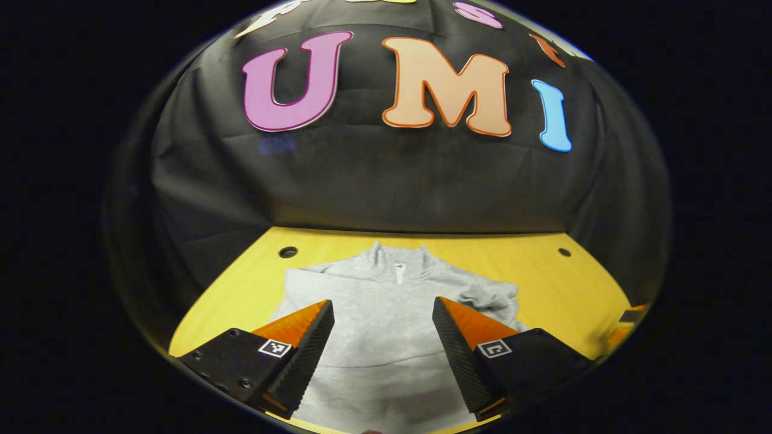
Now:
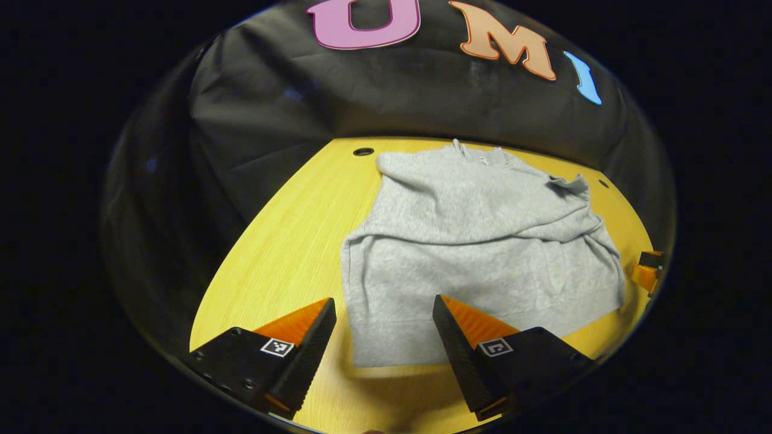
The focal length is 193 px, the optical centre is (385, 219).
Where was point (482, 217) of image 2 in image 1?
[347, 358]
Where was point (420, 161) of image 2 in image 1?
[317, 281]
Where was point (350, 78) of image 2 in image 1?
[275, 169]
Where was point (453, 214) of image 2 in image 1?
hidden
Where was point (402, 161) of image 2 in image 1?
[300, 282]
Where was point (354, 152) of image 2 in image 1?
[281, 251]
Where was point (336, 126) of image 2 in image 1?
[272, 214]
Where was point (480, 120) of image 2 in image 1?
[411, 208]
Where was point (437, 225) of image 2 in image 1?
hidden
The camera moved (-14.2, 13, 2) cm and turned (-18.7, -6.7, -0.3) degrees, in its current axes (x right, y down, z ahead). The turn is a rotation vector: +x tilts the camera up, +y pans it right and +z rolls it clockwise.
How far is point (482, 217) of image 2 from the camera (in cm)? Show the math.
In image 1: (347, 358)
Lens distortion: too large to triangulate
Estimated depth: about 21.5 cm
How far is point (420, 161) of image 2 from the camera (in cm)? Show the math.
In image 1: (317, 281)
Lens distortion: too large to triangulate
Estimated depth: about 32.1 cm
